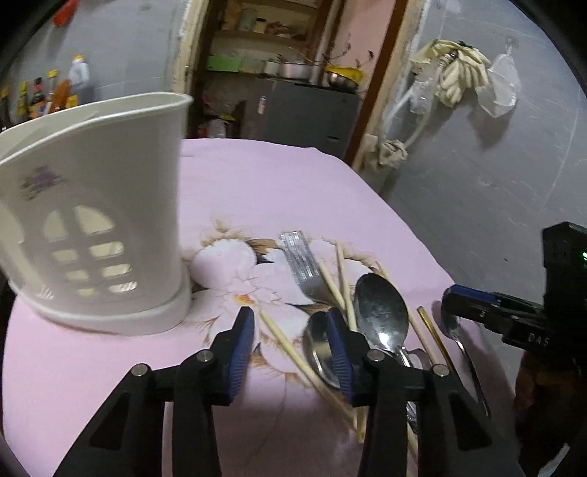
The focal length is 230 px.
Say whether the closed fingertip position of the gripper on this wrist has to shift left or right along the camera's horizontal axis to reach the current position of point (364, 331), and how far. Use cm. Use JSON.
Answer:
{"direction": "right", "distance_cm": 4.7}

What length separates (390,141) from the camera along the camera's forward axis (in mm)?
662

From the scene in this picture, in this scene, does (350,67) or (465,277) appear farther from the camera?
(350,67)

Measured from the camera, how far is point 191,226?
19.5cm

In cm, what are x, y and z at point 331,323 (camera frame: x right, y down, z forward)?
(2.1, 3.4, 10.9)

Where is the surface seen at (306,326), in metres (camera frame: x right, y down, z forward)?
(0.011, 0.047, 0.144)

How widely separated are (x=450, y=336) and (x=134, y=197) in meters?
0.238

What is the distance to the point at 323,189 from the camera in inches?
12.30

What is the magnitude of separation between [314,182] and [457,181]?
566 mm

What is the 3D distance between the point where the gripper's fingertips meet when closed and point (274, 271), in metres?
0.053

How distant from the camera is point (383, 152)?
669 millimetres

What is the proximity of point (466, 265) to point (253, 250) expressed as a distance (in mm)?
686

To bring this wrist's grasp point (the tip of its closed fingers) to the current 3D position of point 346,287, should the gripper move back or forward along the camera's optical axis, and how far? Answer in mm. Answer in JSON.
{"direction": "forward", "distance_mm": 46}

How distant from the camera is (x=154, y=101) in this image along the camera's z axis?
0.073 m

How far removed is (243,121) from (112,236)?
153.8 centimetres

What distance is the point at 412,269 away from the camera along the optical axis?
0.766 feet

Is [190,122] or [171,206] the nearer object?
[171,206]

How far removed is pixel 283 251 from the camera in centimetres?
19.5

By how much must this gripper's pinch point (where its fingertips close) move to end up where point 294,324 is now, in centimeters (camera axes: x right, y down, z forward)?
(0.3, 1.1, 1.4)

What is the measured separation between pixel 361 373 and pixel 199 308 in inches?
4.53

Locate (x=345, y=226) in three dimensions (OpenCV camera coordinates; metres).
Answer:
(0.065, -0.034, 0.259)

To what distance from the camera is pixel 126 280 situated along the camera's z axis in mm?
88

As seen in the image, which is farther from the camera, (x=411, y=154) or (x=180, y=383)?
(x=411, y=154)

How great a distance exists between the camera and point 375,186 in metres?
0.897

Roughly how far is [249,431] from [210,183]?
249 millimetres

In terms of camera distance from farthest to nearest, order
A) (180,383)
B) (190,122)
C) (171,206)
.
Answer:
(190,122) > (171,206) > (180,383)

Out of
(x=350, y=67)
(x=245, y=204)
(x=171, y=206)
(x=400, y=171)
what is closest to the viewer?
(x=171, y=206)
